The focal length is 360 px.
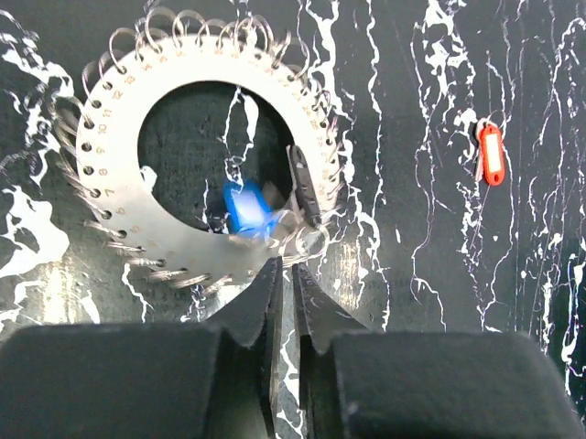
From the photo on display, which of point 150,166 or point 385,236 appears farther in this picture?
point 385,236

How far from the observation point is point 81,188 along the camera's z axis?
0.588 feet

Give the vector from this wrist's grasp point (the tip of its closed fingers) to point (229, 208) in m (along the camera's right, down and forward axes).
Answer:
(-0.036, -0.028, 0.059)

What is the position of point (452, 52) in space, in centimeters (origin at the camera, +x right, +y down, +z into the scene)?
(12.5, -13.5, 27.9)

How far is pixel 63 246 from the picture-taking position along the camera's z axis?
0.588ft

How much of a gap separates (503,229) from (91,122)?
1.025 feet

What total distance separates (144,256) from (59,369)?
0.168m

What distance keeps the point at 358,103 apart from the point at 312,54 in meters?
0.045

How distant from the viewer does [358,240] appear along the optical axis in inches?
9.72

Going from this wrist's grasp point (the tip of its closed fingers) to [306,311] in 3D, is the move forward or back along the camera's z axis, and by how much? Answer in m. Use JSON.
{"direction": "back", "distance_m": 0.064}

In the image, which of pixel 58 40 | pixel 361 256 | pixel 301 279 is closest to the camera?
pixel 301 279

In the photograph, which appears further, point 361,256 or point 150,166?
point 361,256

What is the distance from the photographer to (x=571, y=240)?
1.116 feet

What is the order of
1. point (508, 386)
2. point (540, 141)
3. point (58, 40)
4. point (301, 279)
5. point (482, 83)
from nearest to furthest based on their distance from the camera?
point (508, 386)
point (301, 279)
point (58, 40)
point (482, 83)
point (540, 141)

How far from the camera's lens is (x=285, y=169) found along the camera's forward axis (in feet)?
0.739

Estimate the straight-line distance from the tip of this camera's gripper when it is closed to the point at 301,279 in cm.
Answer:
3.5

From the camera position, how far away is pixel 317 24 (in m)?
0.233

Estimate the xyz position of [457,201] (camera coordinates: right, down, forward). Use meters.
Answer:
(0.129, -0.017, 0.282)

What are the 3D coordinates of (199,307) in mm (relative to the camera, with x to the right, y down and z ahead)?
(-55, 49, 205)

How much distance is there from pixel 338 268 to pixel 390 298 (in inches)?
1.95

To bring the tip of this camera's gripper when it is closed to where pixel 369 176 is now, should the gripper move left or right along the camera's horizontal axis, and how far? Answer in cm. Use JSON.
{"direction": "right", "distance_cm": 5.4}

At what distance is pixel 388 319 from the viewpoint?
258mm

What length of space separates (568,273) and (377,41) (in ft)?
0.928

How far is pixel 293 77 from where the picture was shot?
0.217m

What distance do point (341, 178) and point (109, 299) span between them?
157 millimetres

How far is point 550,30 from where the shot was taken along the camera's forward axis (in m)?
0.325

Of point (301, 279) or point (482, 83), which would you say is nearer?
point (301, 279)
